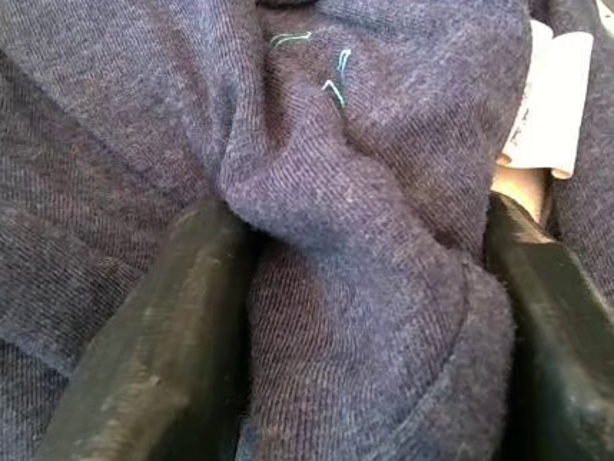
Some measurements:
Which of the surface at (35,66) and the surface at (299,258) is at the front, depth-wise?
Answer:
Should be the surface at (299,258).
How much distance separates the camera from the surface at (351,297)?
Answer:
That's 7.0cm.
The surface at (490,60) — depth?
Answer:
Around 8.7cm.
Distance of the surface at (96,85) from the lens?
Answer:
About 10.2cm from the camera.
Estimate the distance from the camera to the surface at (568,13).
Answer:
11.1cm or so.
Can you tell how far the surface at (40,80) is from the camera?
Answer:
About 10.1cm from the camera.
